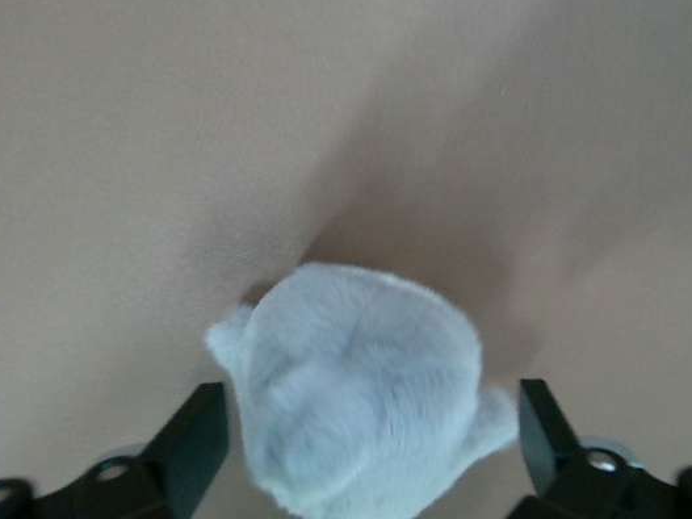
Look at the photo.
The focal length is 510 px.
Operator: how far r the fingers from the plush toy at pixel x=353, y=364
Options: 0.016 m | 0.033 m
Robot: 0.016 m
